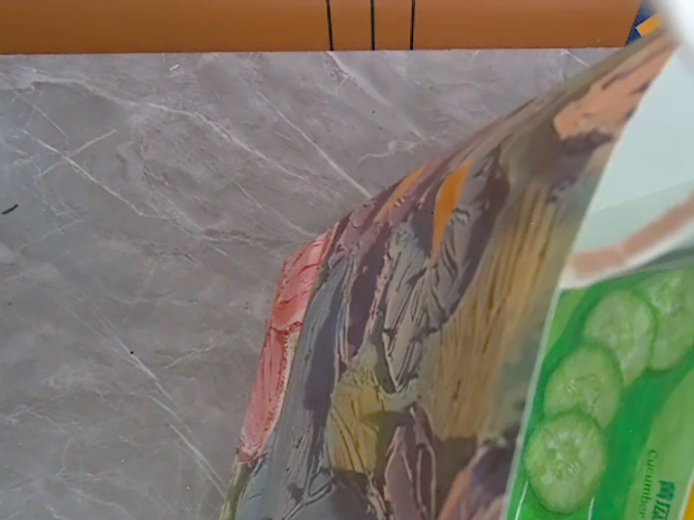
| farther object (the spot at (113, 486) | the spot at (417, 304)) | The spot at (113, 486). |
| direct distance the spot at (417, 304)–the spot at (69, 401) | 35.4 centimetres. |
| lens-to-spot at (417, 292) distance | 11.3 centimetres. |
| the spot at (271, 410) depth value | 18.2 centimetres. |
| the spot at (388, 365) range from camera | 11.5 centimetres. |
| the spot at (271, 410) to the spot at (388, 365) straight line | 7.7 centimetres. |
